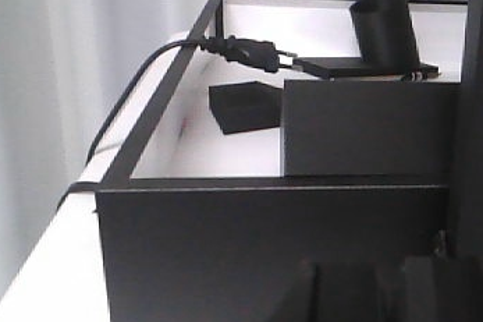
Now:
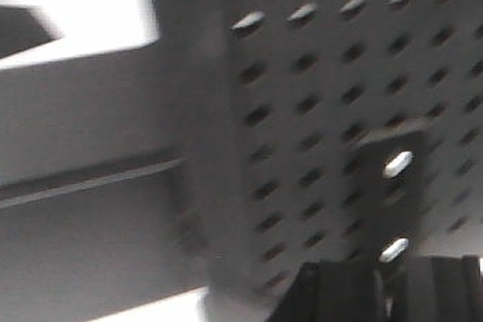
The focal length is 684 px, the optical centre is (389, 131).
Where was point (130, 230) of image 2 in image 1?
[383, 245]
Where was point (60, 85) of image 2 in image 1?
[356, 101]
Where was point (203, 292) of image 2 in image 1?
hidden
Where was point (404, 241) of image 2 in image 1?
out of view
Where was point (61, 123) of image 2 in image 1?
[351, 131]
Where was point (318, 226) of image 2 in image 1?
out of view
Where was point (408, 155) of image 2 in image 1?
out of view
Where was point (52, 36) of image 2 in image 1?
hidden
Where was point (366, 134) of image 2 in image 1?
out of view
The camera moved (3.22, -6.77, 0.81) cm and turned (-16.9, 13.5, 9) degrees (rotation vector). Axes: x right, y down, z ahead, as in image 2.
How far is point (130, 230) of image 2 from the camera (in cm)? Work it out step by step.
Match in image 1: (383, 245)
Lens distortion: small
With the camera's turn undone = (383, 245) rotated by (16.9, -13.5, -9) degrees = (221, 55)
Disparity in y = 55 - 230 = -175 px
Pixels from centre = 55 - 131 = -76 px
Depth = (focal length × move down - pixels from centre × move ahead) / disparity = (684 × (-6.77) - (-76) × 0.81) / (-175) = (-4630.68 - (-61.56)) / (-175) = -4569.12 / (-175) = 26.1 cm
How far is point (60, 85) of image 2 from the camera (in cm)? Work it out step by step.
Match in image 1: (356, 101)
Lens distortion: small
With the camera's turn undone = (356, 101) rotated by (16.9, -13.5, -9) degrees = (160, -96)
Disparity in y = -96 - 85 = -181 px
Pixels from centre = -96 - 131 = -227 px
Depth = (focal length × move down - pixels from centre × move ahead) / disparity = (684 × (-6.77) - (-227) × 0.81) / (-181) = (-4630.68 - (-183.87)) / (-181) = -4446.81 / (-181) = 24.6 cm
